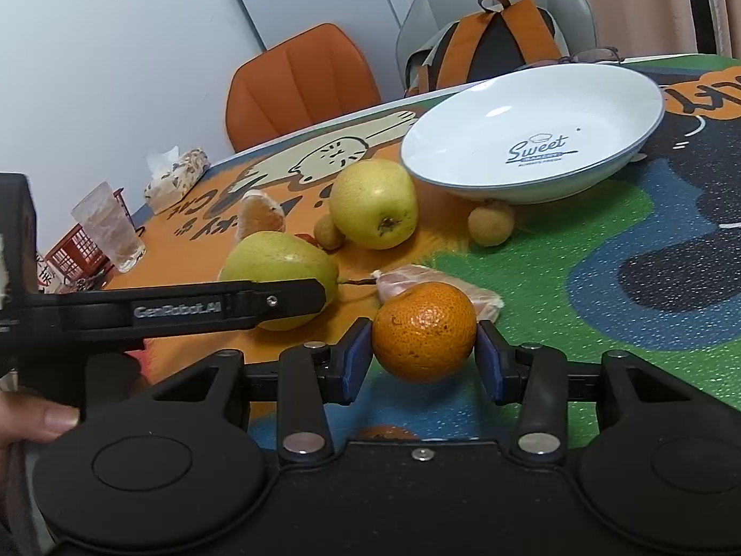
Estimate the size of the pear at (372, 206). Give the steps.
Real size ≈ 5.9 cm
Edge pixels: (365, 160), (380, 249)
Size in the image = √((380 - 365)² + (249 - 160)²) = 90 px
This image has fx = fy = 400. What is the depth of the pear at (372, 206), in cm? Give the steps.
Depth = focal length · real size / size in the image = 400 · 5.9 / 90 = 26.2 cm
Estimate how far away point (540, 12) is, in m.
0.656
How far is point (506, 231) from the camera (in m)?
0.227
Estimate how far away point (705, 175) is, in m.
0.212
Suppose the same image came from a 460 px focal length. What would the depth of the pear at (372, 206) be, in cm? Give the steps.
Depth = focal length · real size / size in the image = 460 · 5.9 / 90 = 30.2 cm
